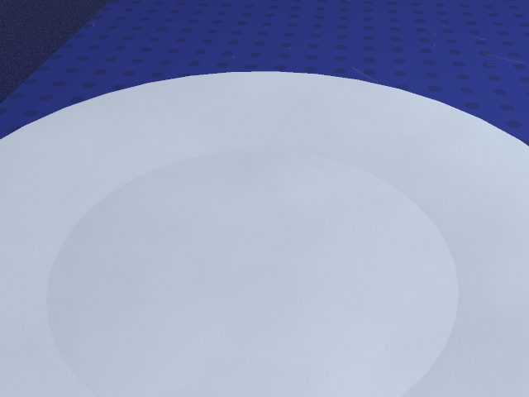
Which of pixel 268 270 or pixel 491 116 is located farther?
pixel 491 116

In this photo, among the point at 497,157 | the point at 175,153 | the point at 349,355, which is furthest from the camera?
the point at 175,153

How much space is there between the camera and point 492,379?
171 mm

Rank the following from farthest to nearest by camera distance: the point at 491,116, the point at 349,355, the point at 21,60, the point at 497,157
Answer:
the point at 21,60, the point at 491,116, the point at 497,157, the point at 349,355

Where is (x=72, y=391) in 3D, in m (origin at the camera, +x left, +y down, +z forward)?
(0.059, 0.059, 0.174)

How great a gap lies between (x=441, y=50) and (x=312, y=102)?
0.461 ft

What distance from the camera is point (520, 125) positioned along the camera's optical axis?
30.8cm

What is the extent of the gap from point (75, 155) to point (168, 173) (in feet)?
0.145

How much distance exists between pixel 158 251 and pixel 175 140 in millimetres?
78

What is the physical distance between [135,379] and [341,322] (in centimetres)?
7.0

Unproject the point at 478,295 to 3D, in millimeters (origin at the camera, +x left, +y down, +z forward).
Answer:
(-76, 35, 202)

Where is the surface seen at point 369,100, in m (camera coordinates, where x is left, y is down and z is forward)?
(-0.055, -0.051, 0.297)

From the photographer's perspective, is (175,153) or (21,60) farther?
(21,60)

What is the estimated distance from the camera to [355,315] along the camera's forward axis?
198 millimetres

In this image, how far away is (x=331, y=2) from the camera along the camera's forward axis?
46.9 centimetres

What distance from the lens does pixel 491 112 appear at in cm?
32.0

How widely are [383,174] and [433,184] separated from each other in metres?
0.024

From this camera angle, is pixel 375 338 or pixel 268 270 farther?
pixel 268 270

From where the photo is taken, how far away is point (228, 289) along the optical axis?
0.685ft

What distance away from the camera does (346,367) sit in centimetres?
18.1

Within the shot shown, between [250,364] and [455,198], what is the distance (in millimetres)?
118

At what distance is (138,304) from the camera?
0.203 m

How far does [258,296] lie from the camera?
0.675ft
